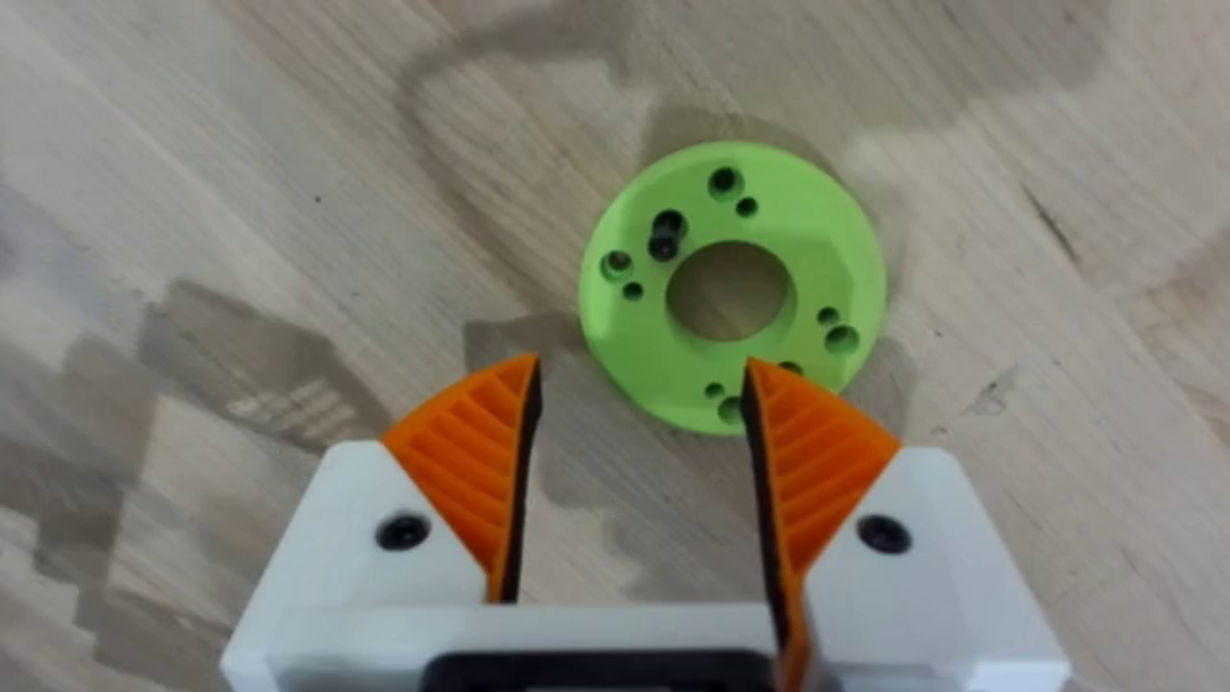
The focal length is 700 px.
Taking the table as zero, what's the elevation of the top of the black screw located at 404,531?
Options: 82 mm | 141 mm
141 mm

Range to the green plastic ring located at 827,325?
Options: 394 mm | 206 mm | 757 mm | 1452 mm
206 mm

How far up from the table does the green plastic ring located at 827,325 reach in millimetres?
21 mm

